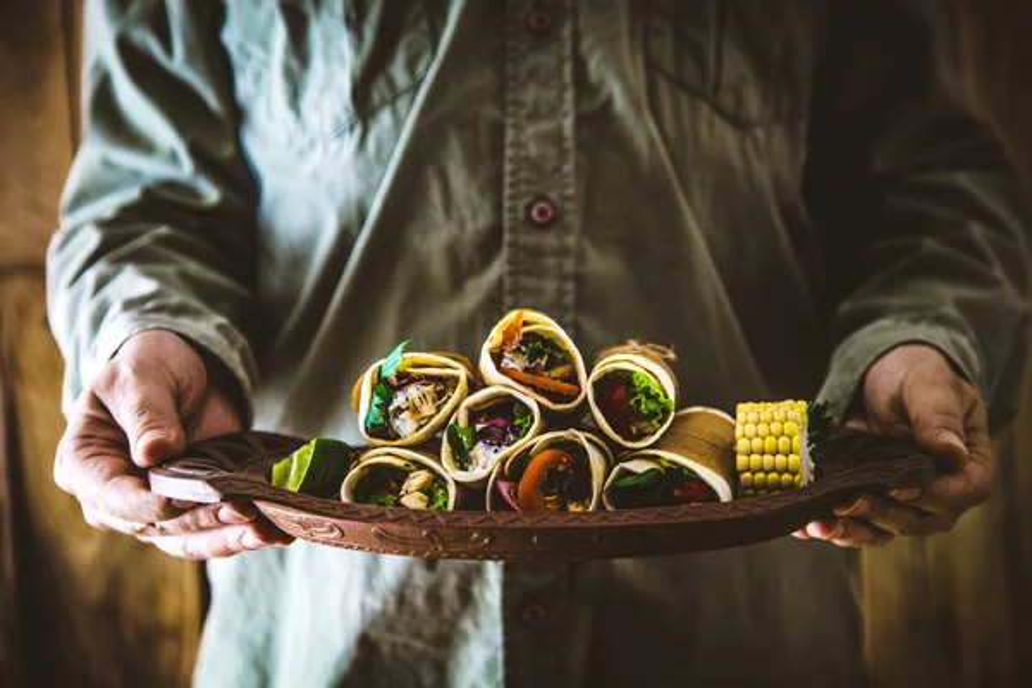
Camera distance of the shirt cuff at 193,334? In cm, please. 94.6 cm.
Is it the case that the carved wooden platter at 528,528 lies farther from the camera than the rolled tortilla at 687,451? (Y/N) N.
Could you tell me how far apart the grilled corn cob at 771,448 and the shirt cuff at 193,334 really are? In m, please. 0.362 m.
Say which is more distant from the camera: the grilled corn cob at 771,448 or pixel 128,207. Pixel 128,207.
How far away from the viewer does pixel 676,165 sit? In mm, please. 1033 mm.
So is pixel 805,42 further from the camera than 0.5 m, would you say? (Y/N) Y.
